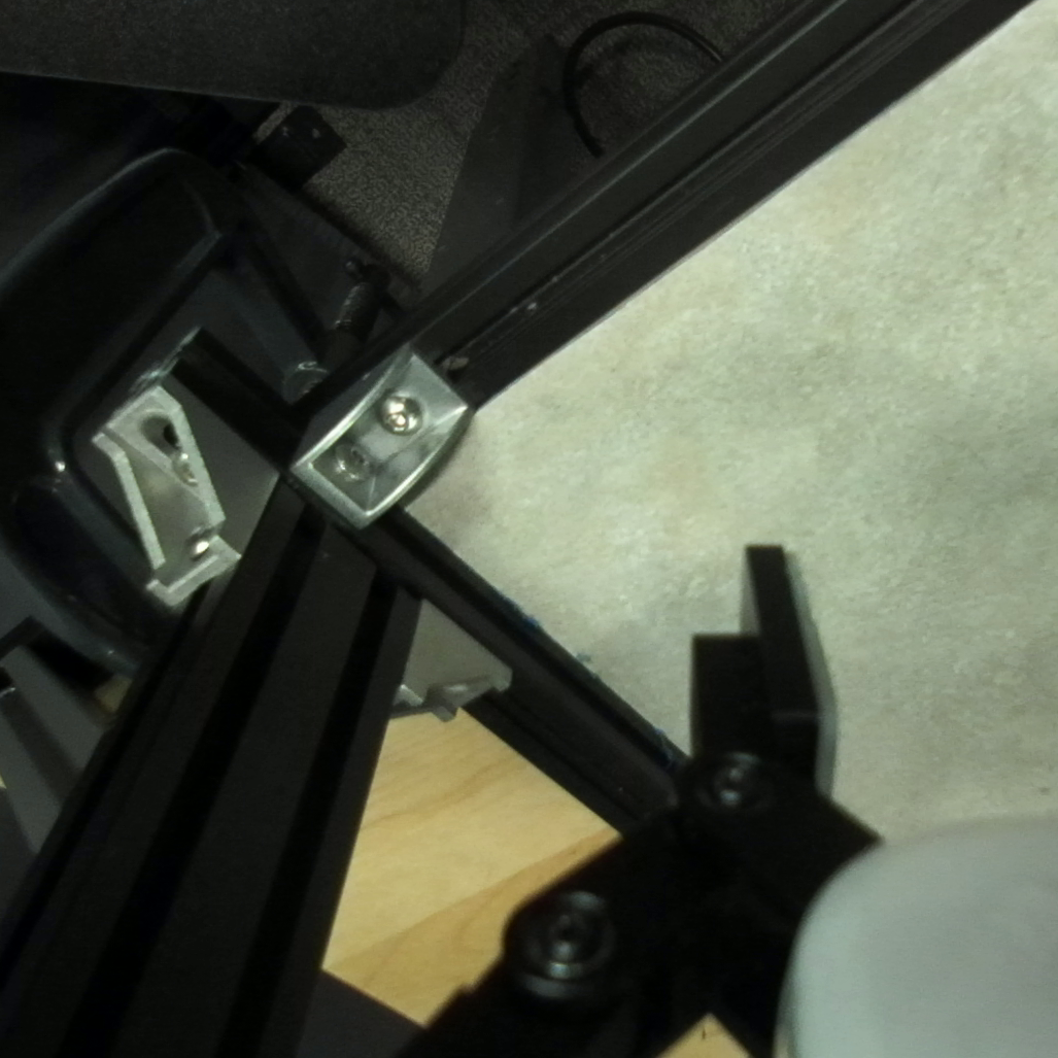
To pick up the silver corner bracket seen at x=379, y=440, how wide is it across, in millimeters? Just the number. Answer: 20
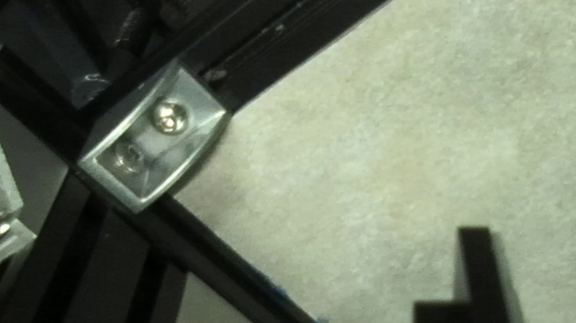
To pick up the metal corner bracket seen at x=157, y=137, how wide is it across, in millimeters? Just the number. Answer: 22
